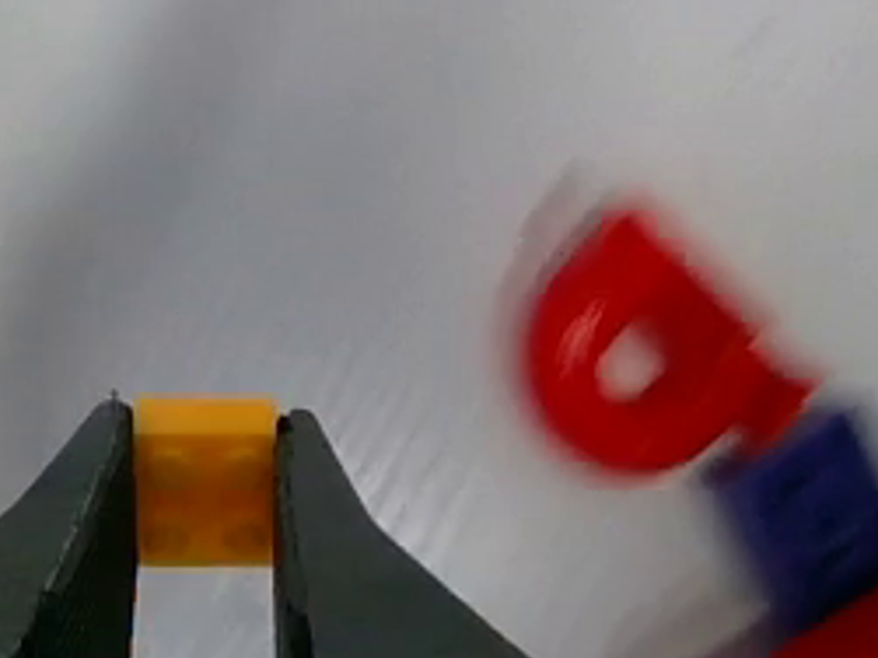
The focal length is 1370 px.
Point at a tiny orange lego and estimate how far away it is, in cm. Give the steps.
Position in the image: (204, 481)
Edges: (206, 397), (206, 568)
Size in pixels = 568 - 397 = 171 px
Actual size ≈ 1.8 cm
Depth = focal length · actual size / size in pixels = 1370 · 1.8 / 171 = 14.4 cm
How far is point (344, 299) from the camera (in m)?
0.261
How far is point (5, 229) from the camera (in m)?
0.250
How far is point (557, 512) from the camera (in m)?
0.267
